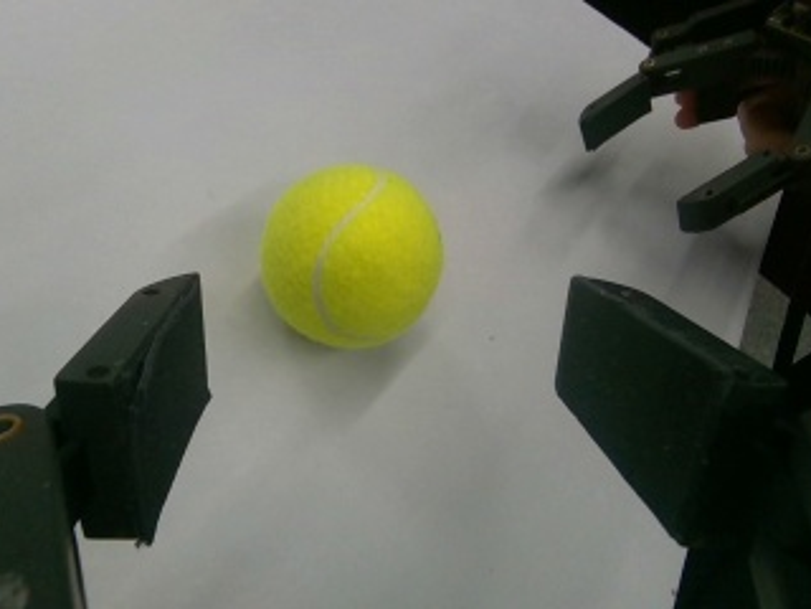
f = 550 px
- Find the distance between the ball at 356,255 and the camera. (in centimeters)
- 17.3 centimeters.
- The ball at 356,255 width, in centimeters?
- 6.3 centimeters.
